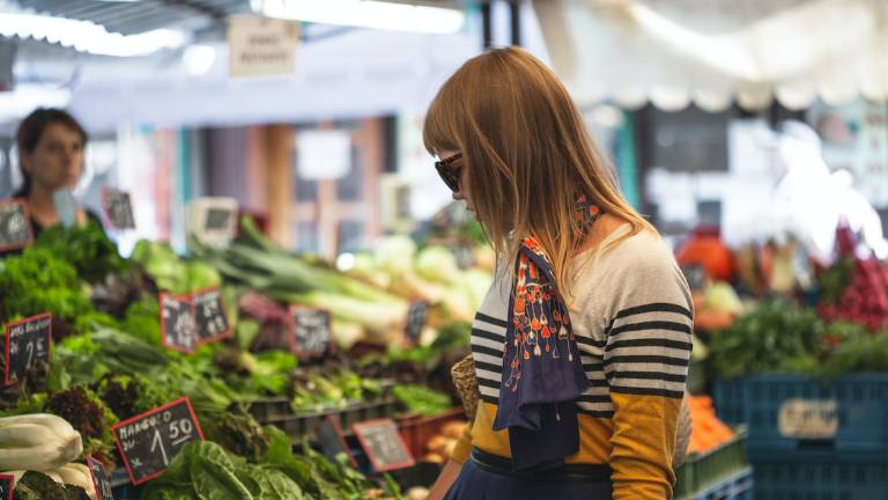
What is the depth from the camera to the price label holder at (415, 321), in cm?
528.9
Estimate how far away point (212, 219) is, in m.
5.73
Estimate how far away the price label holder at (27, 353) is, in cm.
295.5
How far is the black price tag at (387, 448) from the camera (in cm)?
370.7
